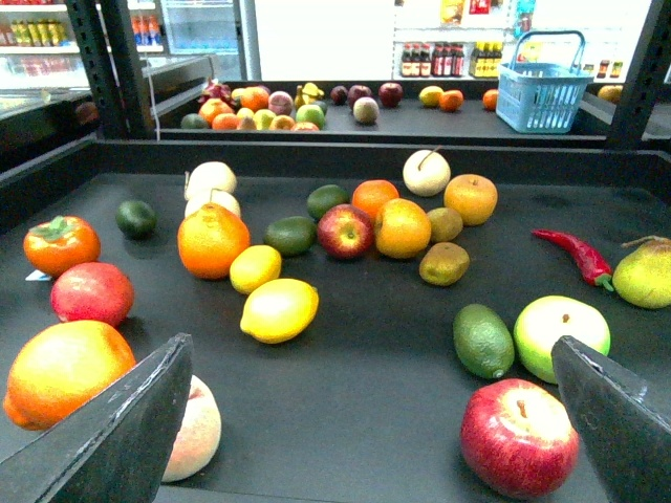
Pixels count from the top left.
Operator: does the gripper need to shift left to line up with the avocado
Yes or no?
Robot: no
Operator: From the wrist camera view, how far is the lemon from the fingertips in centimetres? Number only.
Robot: 37.4
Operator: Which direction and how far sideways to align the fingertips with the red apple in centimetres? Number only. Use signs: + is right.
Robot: 11.9
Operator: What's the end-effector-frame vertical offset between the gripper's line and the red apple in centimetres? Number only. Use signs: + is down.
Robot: 18.3
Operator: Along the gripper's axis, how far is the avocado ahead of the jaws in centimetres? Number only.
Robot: 24.7
